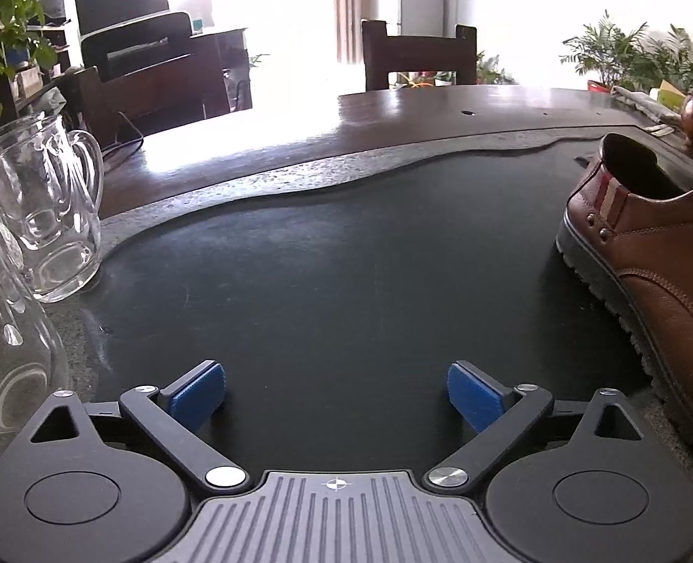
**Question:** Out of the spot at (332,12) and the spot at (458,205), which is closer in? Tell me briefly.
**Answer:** The spot at (458,205), it seems.

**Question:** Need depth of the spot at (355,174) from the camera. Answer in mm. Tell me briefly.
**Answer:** Its depth is about 300 mm.

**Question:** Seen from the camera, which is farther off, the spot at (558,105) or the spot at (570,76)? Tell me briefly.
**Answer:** That's the spot at (570,76).

